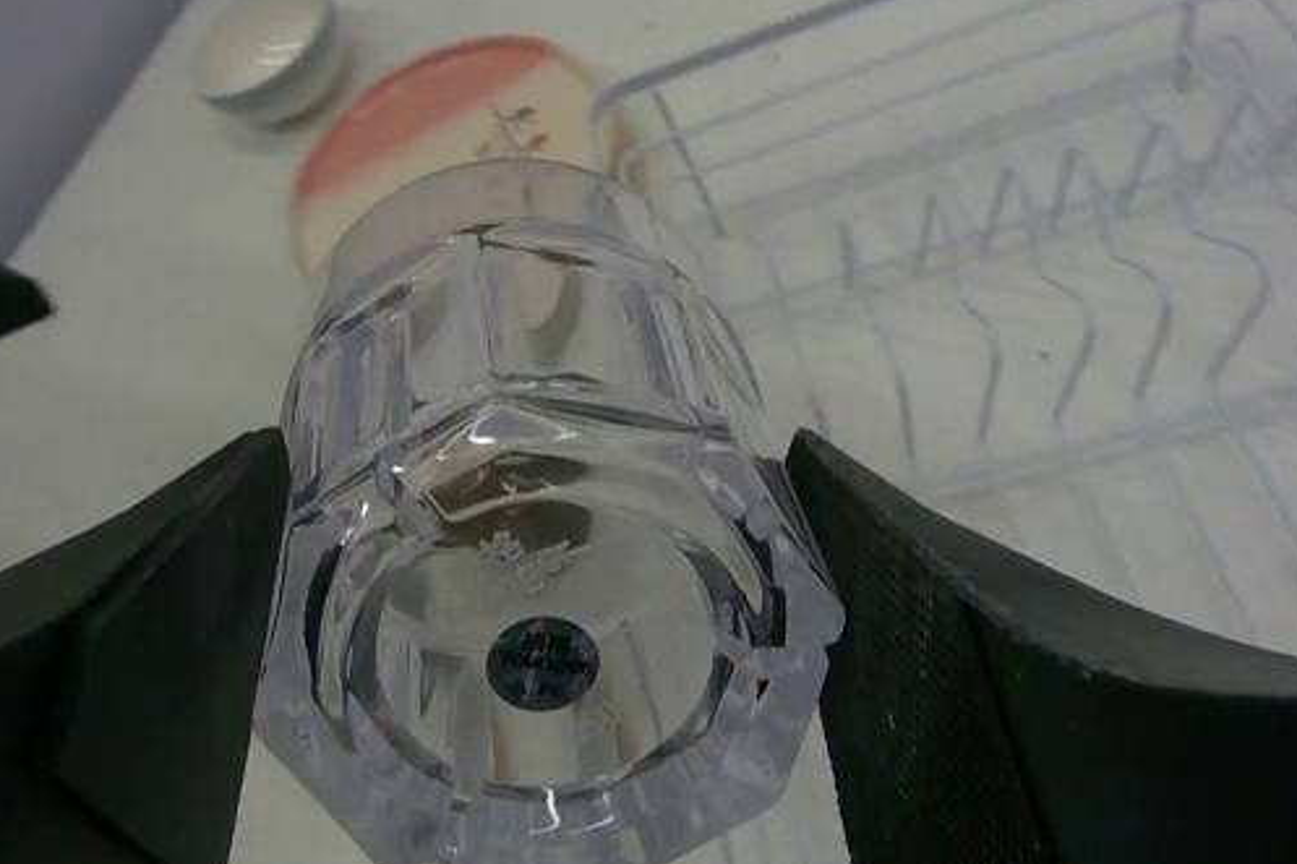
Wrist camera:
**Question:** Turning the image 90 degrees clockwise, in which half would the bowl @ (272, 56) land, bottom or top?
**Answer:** top

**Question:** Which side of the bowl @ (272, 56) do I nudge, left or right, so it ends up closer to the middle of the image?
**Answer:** left

